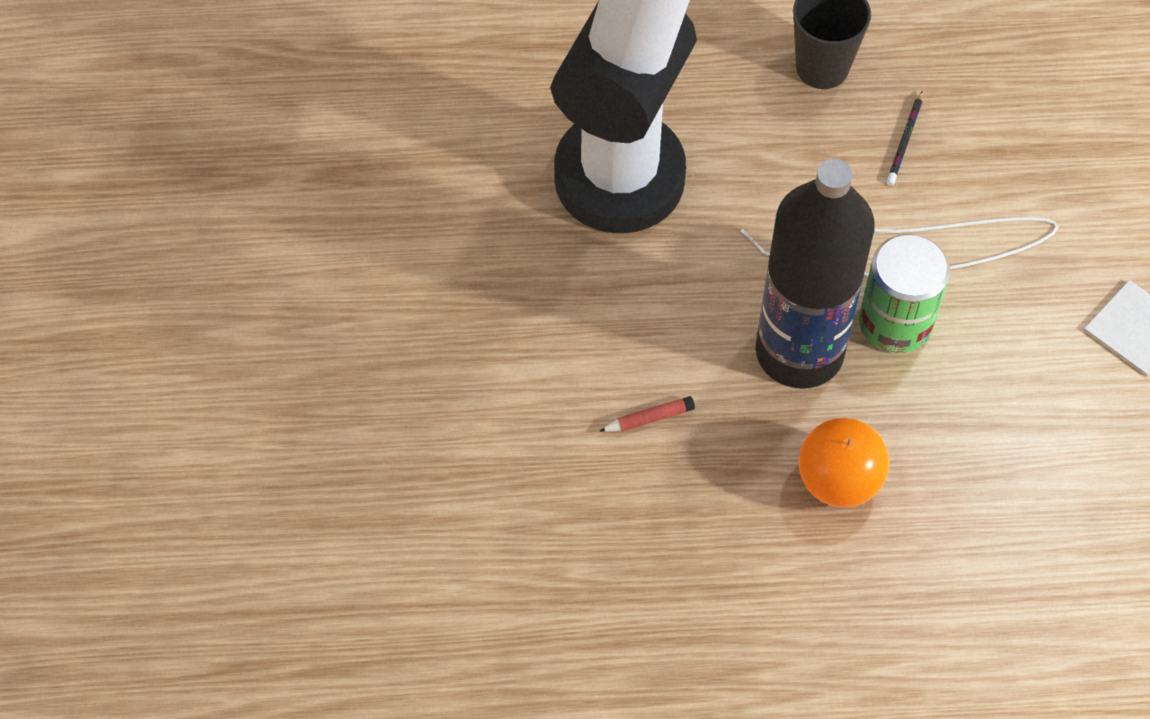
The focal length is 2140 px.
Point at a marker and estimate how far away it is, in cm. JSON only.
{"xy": [650, 415], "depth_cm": 205.7}
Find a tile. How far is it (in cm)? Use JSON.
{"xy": [1126, 326], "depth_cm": 211.3}
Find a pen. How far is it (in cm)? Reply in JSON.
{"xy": [905, 140], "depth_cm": 221.6}
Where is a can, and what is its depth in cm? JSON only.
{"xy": [904, 293], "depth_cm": 201.0}
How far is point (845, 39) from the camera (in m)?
2.253
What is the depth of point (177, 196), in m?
2.190
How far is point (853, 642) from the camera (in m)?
1.960
